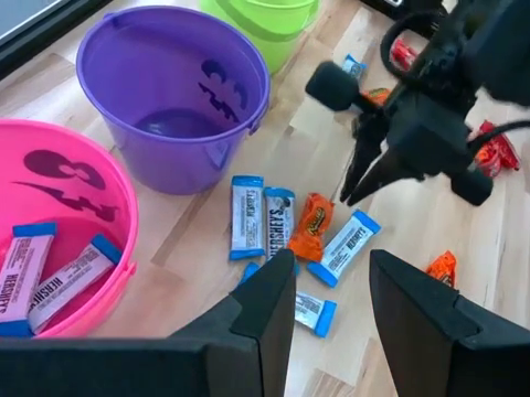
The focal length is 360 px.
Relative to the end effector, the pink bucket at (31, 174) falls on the left.
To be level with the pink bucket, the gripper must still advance 0.158 meters.
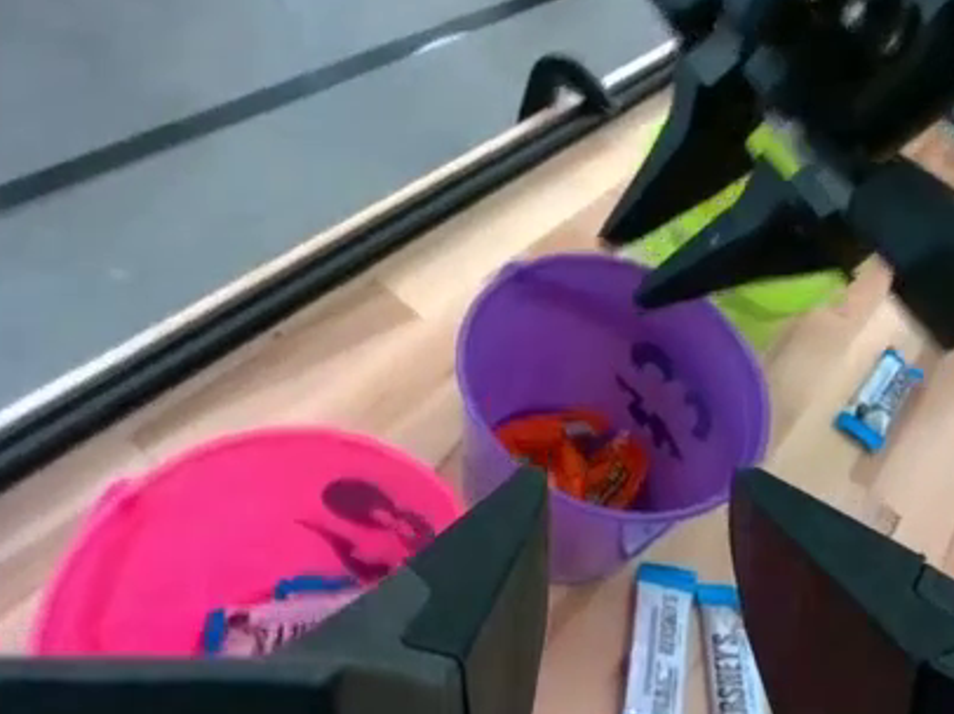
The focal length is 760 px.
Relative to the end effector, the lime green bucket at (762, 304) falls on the right.
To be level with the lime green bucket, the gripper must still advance 0.325 meters.
